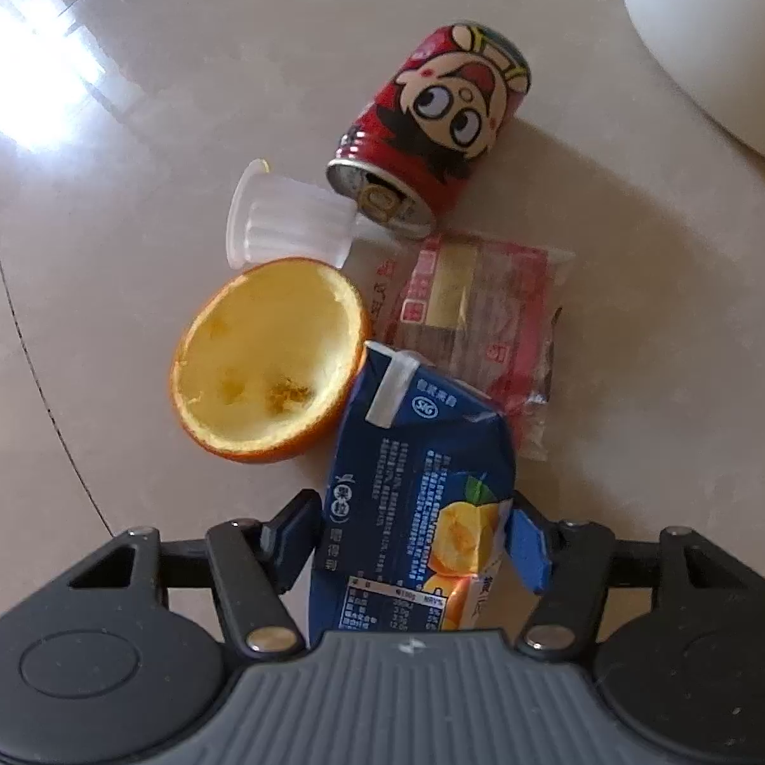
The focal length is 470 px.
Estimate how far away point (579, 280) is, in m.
0.18
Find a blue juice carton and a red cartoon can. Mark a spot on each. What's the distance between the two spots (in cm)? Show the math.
Blue juice carton: at (416, 469), depth ~ 12.9 cm
Red cartoon can: at (442, 120), depth ~ 14.8 cm
Gap across the image ~ 11.8 cm
Depth gap = 14.8 - 12.9 = 1.9 cm
Straight-line distance = sqrt(gap across the image**2 + depth gap**2) = sqrt(11.8**2 + 1.9**2) = 12.0 cm
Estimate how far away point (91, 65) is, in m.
0.23
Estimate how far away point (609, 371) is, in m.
0.18
